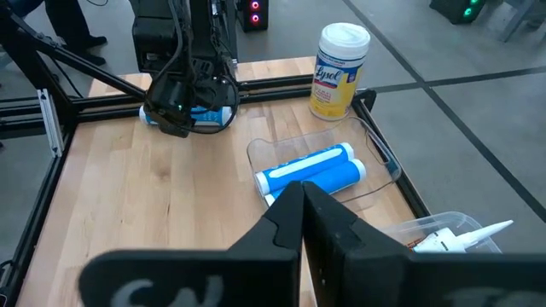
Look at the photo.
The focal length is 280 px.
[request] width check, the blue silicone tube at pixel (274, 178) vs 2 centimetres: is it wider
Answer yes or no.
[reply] yes
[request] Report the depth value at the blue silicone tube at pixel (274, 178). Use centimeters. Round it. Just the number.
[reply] 53
